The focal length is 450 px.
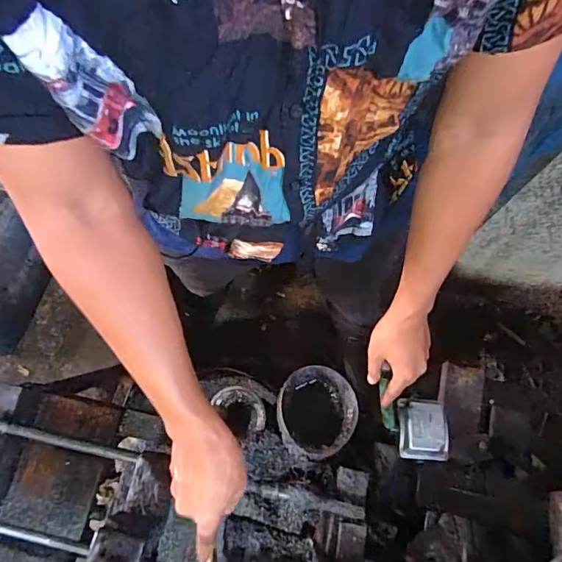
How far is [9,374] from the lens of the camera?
1.309m

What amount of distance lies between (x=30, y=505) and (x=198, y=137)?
0.600m

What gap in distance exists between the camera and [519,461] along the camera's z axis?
3.517 ft

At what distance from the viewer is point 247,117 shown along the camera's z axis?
12.32 inches

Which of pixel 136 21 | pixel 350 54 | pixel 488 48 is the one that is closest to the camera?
pixel 136 21

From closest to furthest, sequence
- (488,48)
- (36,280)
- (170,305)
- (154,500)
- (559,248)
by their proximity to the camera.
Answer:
(488,48) < (170,305) < (154,500) < (559,248) < (36,280)

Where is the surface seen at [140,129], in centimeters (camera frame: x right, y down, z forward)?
(-10.3, -11.1, 33.3)

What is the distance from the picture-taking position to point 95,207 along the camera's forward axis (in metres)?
0.349

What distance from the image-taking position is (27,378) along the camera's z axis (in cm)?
130.5

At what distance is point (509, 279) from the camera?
1.319 metres

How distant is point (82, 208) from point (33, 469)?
488mm

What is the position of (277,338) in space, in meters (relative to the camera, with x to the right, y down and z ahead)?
(-0.010, 0.177, 1.406)

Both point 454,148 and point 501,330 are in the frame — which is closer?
point 454,148

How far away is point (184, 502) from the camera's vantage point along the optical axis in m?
0.440

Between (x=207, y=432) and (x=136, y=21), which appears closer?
(x=136, y=21)

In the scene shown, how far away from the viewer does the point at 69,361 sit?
1.315 m

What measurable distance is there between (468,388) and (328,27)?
111.1 centimetres

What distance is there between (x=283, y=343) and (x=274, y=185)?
1060 mm

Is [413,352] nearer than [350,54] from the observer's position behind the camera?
No

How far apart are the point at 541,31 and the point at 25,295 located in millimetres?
1347

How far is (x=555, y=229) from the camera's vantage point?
1.013 metres

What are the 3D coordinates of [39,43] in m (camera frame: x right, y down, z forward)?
(-0.122, -0.120, 0.229)

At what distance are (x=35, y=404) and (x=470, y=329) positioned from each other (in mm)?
1221
